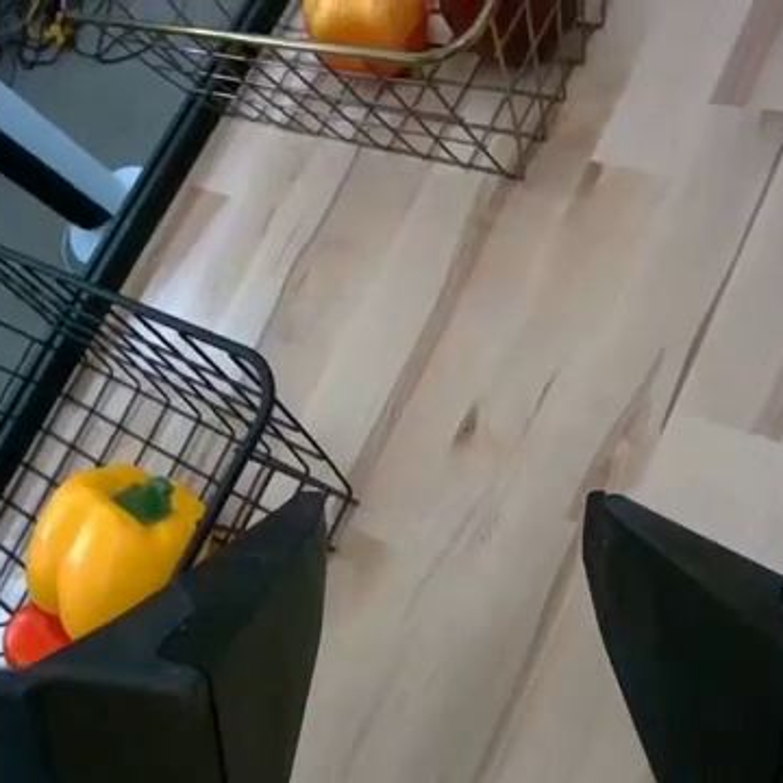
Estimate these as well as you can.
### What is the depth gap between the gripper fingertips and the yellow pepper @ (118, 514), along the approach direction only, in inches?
7.7 inches

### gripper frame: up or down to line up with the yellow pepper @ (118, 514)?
down

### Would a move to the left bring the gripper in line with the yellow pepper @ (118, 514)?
yes

